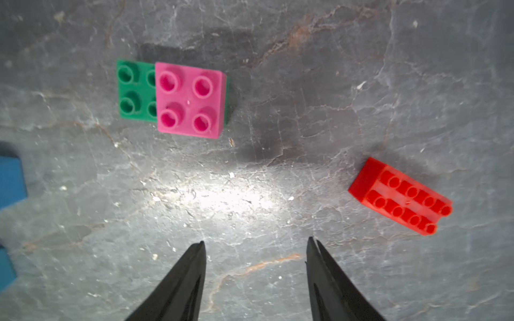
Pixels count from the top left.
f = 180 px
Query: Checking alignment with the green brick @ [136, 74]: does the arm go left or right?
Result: Left.
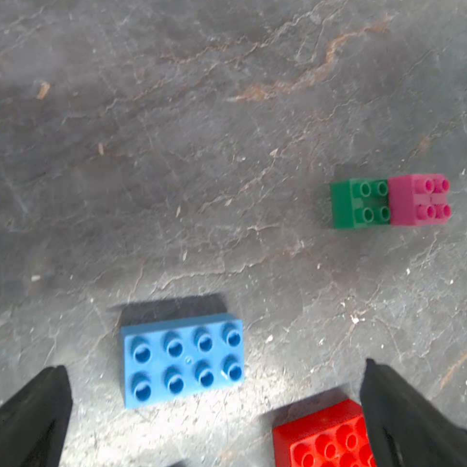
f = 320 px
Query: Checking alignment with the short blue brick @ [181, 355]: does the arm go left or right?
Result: Left.
